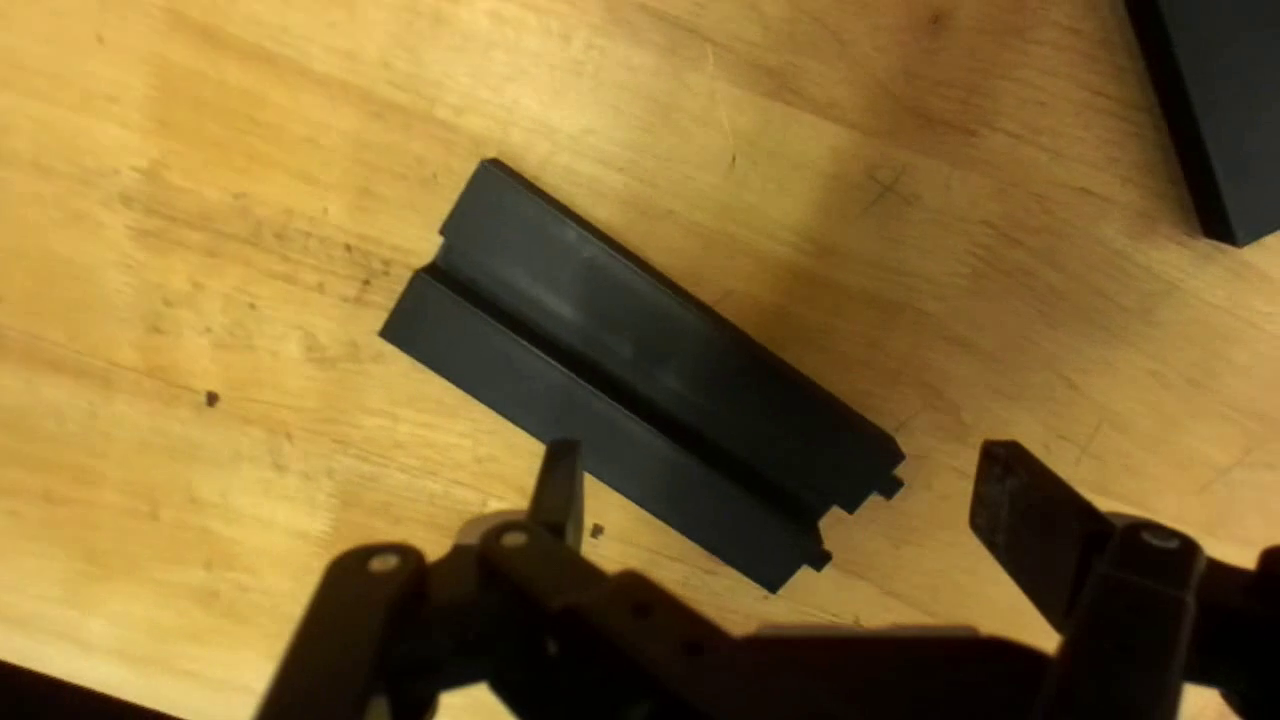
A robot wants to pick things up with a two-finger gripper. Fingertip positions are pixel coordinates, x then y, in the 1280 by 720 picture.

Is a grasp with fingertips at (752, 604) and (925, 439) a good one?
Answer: No

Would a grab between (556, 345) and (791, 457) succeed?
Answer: No

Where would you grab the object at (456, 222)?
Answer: [[583, 483], [760, 299]]

